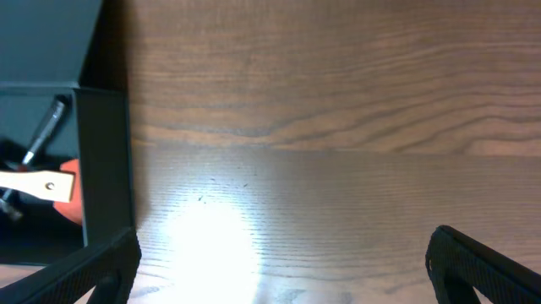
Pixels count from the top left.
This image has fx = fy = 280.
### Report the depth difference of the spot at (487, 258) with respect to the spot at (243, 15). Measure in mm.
-241 mm

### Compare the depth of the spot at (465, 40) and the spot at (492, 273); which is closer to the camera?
The spot at (492, 273)

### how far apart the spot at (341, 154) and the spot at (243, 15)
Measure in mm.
195 mm

